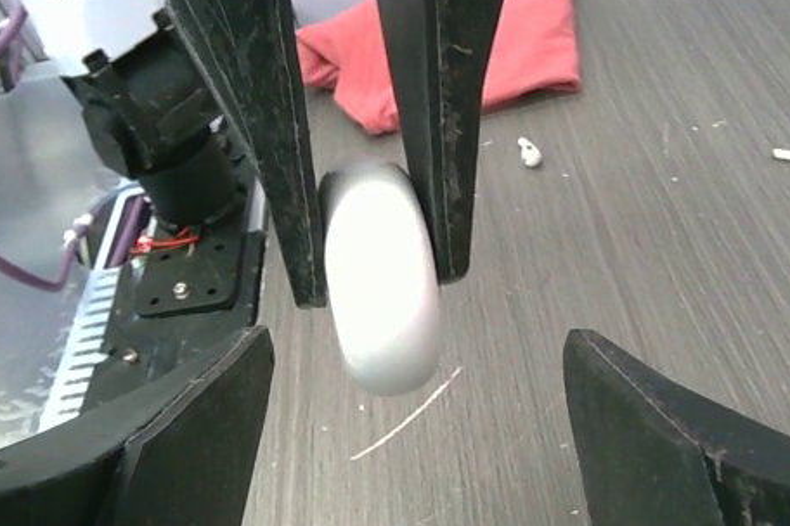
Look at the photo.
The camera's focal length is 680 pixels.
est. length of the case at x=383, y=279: 2 in
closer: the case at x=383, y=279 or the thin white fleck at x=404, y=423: The case
